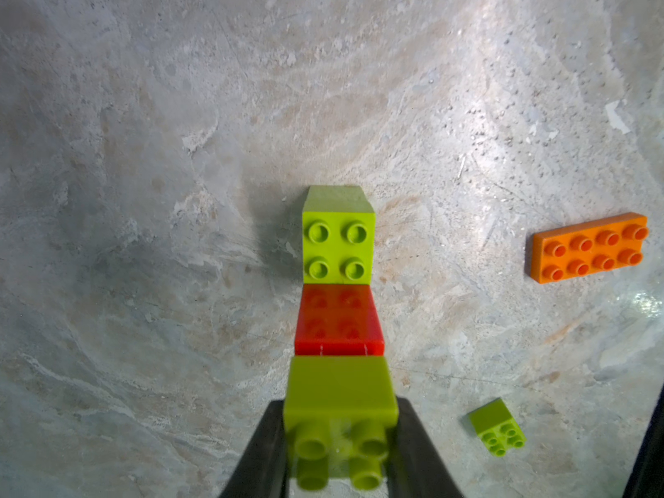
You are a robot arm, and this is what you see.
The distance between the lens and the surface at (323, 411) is 8 centimetres.
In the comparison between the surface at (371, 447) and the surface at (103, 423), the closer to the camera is the surface at (371, 447).
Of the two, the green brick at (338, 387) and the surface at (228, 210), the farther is the surface at (228, 210).
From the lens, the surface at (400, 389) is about 24 centimetres away.
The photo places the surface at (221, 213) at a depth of 18 centimetres.
